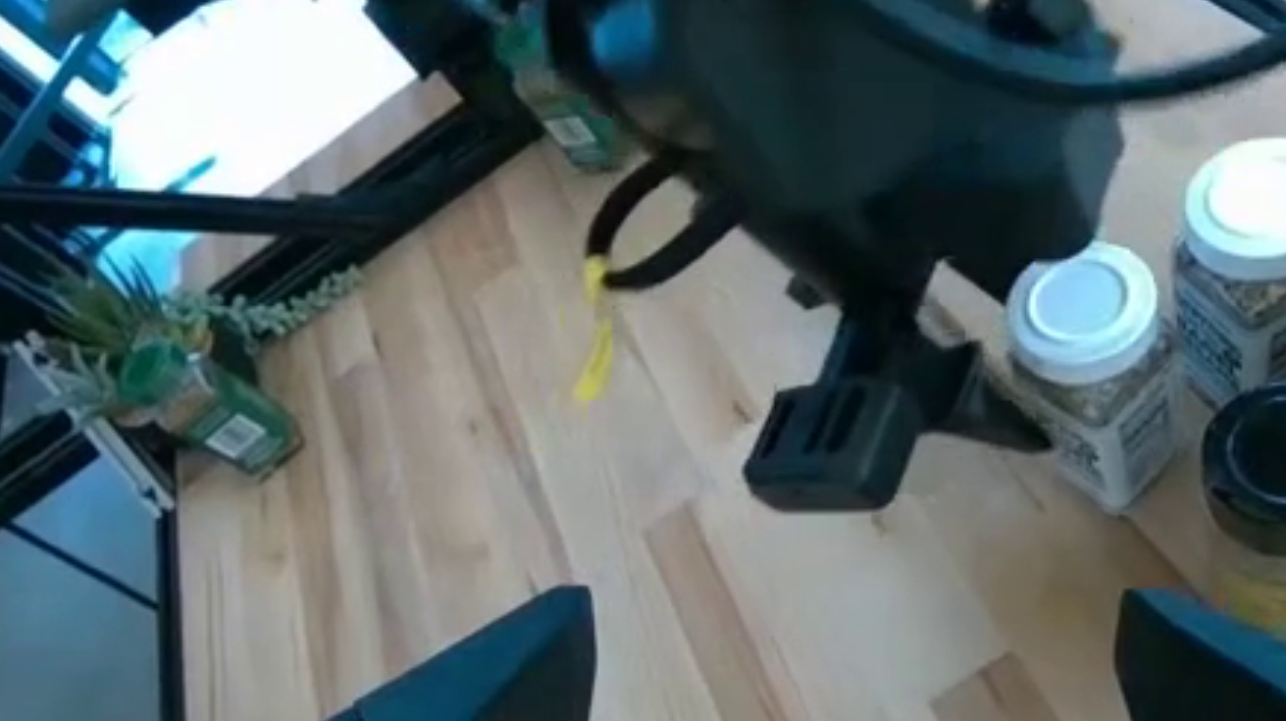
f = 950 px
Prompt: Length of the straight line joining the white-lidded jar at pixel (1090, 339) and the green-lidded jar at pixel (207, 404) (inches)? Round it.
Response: Roughly 22 in.

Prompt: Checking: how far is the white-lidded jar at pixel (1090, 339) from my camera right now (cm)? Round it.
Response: Roughly 28 cm.

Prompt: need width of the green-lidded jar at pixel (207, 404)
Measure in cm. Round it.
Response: Roughly 5 cm.

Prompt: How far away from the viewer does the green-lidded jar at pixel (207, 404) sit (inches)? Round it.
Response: Roughly 24 in.

